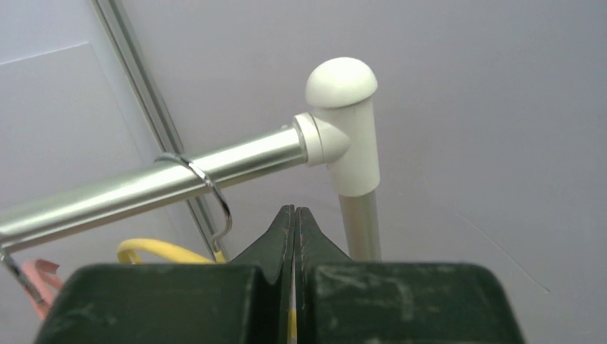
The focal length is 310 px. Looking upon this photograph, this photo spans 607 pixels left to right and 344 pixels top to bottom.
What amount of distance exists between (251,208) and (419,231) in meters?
0.30

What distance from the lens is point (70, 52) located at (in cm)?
44.3

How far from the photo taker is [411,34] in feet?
0.82

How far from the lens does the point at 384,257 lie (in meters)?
0.41

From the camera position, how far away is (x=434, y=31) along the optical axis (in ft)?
0.79

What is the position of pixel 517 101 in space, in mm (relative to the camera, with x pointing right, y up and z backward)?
(166, 57, -234)

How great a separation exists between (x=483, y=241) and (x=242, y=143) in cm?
28.8

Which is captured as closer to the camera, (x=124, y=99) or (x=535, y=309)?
(x=535, y=309)

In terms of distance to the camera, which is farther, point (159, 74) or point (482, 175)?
point (159, 74)

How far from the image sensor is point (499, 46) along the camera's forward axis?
222mm

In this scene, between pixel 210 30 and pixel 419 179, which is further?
pixel 210 30

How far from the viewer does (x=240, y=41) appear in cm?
35.9

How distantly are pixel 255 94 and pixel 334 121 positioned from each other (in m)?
0.29

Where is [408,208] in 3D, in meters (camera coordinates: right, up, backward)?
(0.121, -0.036, -0.345)

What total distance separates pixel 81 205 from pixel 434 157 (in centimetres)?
27.7

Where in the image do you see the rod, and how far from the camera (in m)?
[108,197], 0.124 m

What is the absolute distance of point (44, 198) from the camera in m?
0.13

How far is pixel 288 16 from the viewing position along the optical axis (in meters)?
0.31
